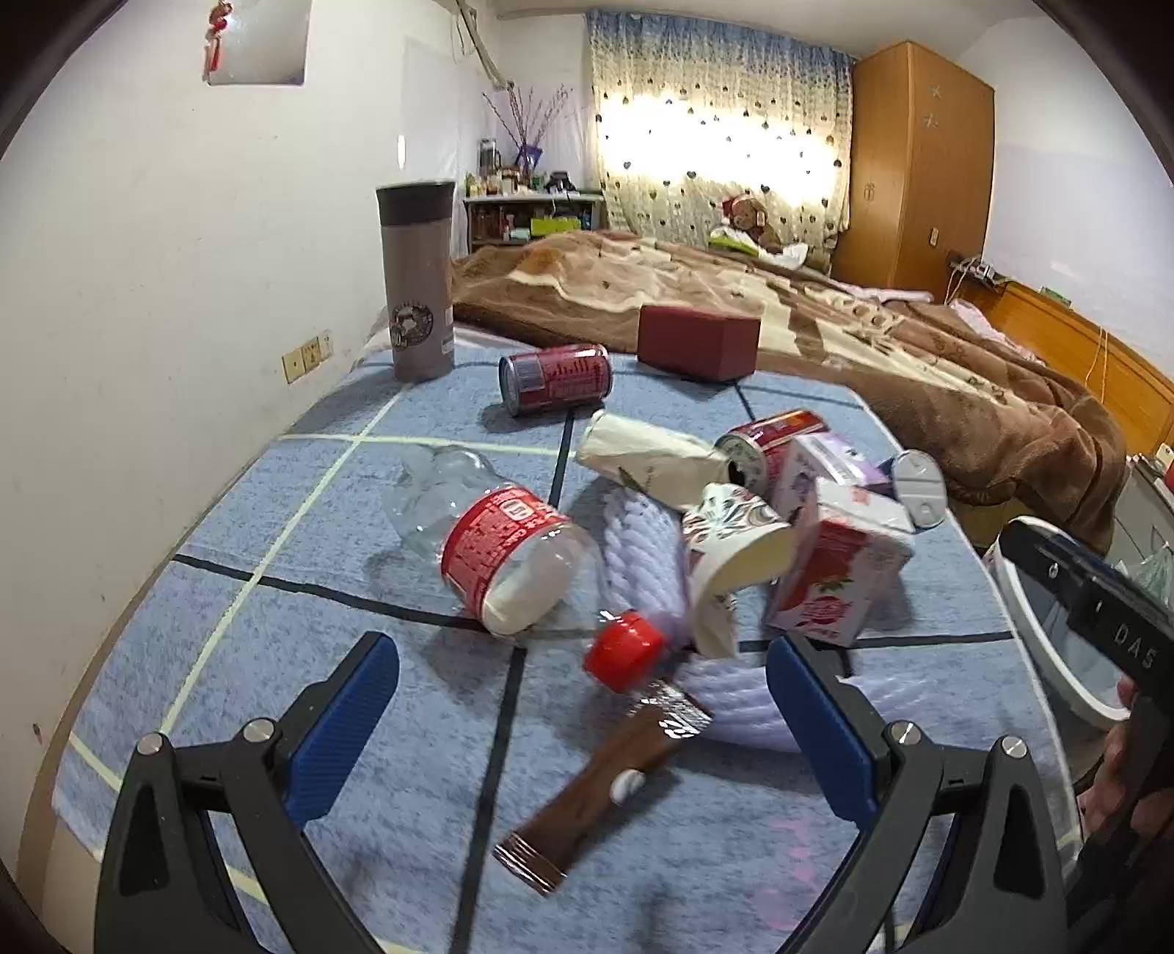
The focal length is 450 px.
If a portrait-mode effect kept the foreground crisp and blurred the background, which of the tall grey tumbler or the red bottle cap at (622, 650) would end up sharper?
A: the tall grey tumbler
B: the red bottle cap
B
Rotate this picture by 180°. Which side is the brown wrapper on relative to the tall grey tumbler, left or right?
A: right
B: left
B
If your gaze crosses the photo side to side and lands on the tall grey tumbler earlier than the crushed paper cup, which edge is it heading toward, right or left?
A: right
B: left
A
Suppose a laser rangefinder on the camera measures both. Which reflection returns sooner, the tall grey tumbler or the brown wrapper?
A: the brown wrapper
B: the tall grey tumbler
A
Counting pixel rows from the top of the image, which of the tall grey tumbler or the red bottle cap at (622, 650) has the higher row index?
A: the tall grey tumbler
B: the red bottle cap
B
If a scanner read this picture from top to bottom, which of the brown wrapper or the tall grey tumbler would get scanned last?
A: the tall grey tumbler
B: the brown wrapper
B
